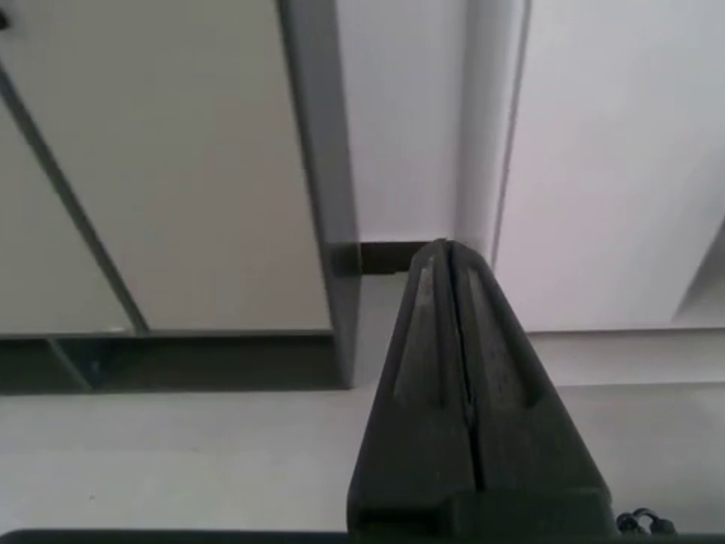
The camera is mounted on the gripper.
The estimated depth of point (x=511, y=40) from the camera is 37.0 cm.
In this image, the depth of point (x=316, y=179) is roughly 46.6 cm.
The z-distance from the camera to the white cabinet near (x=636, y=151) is 41.9 cm.
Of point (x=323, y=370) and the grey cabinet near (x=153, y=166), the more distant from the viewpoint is point (x=323, y=370).
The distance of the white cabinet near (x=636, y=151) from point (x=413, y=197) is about 37.6 cm.
